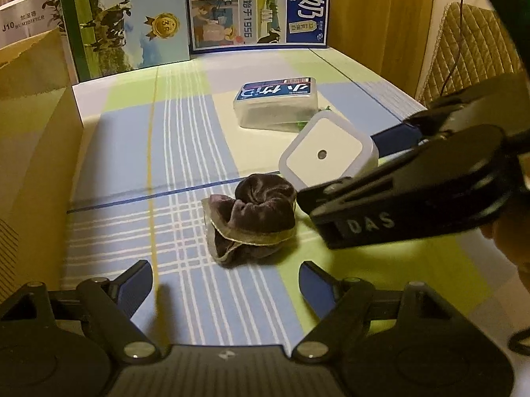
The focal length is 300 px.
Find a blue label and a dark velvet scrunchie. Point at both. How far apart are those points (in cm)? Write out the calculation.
Blue label: pixel (289, 86), depth ~ 28.2 cm
Dark velvet scrunchie: pixel (252, 223), depth ~ 16.6 cm
Offset across the image ~ 13.5 cm
Depth offset = 28.2 - 16.6 = 11.6 cm
Distance = sqrt(offset across the image**2 + depth offset**2) = sqrt(13.5**2 + 11.6**2) = 17.8 cm
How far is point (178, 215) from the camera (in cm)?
21.8
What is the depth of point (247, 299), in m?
0.165
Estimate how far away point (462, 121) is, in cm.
11.1
